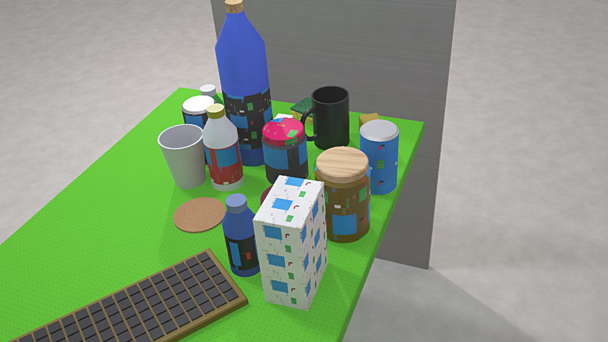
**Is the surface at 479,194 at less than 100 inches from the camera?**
Yes.

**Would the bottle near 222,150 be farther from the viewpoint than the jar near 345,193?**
Yes.

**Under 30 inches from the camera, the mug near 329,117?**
No.

